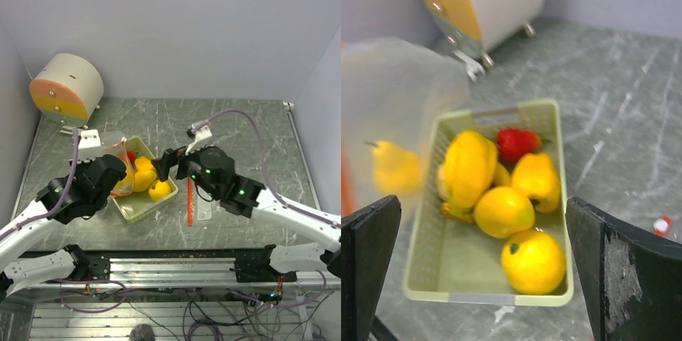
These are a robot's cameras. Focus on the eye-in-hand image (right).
Taking its longest dimension, the food near column 470, row 167 measures about 0.134 m.
The width of the food near column 470, row 167 is 0.071 m.
